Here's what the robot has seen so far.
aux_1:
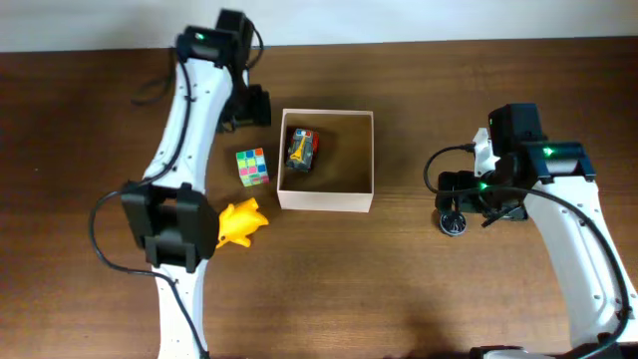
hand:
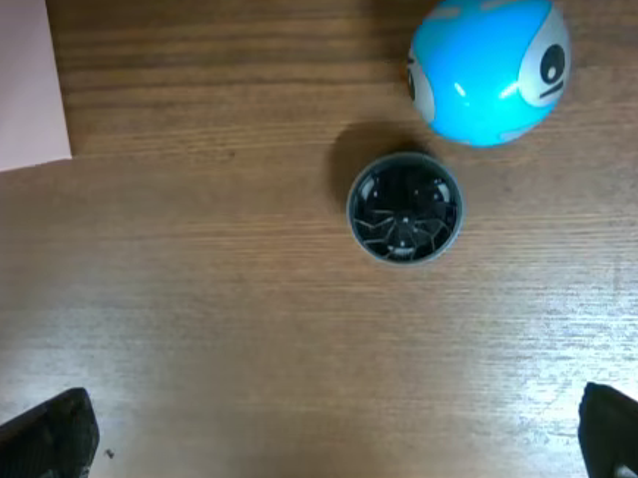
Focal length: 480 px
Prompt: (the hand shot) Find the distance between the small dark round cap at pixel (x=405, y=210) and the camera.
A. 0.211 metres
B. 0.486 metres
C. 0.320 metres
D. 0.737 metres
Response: A. 0.211 metres

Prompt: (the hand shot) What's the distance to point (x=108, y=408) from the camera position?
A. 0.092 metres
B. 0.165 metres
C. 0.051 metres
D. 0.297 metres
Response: D. 0.297 metres

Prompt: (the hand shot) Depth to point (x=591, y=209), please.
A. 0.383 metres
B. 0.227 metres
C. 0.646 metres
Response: B. 0.227 metres

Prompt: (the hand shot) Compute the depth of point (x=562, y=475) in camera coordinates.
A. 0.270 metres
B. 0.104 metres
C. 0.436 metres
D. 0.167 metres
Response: A. 0.270 metres

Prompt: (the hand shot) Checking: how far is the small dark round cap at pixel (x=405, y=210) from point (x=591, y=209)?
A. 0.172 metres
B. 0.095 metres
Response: B. 0.095 metres

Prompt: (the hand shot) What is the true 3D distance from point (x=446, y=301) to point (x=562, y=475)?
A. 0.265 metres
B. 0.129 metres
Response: B. 0.129 metres

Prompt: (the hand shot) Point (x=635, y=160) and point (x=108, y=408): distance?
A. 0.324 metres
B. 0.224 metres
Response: A. 0.324 metres

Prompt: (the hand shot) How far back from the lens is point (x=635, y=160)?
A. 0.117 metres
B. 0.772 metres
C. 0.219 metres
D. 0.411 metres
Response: C. 0.219 metres

